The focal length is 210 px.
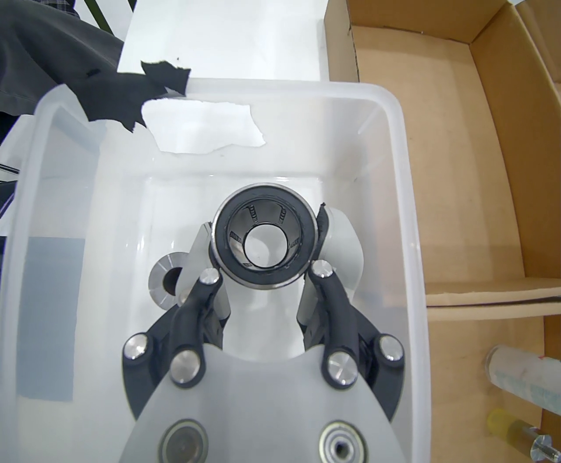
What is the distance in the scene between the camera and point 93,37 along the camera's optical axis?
30.8cm

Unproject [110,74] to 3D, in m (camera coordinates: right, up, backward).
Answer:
(-0.084, 0.078, -0.102)

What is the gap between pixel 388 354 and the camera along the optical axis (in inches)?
2.62

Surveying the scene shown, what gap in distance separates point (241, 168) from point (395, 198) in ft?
0.43

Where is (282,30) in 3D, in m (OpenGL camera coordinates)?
(0.011, 0.233, -0.237)

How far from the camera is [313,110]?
0.12 m

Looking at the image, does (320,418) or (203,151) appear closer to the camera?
(320,418)

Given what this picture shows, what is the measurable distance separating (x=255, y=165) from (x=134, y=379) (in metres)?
0.16

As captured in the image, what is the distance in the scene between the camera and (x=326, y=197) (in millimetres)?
197

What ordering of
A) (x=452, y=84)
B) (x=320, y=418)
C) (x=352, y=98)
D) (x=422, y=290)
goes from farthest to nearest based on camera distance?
(x=452, y=84) → (x=352, y=98) → (x=422, y=290) → (x=320, y=418)

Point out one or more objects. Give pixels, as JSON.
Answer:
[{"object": "clear plastic bin", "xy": [407, 184]}, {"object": "black-rimmed metal cylindrical bearing", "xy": [266, 205]}]

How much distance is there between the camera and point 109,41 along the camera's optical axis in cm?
33.9

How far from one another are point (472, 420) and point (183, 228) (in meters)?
0.32

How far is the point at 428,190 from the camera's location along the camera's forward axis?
8.00 inches

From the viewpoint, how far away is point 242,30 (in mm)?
235

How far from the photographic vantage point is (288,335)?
178 mm

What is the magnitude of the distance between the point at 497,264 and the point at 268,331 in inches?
9.33

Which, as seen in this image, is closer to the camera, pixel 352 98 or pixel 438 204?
pixel 352 98
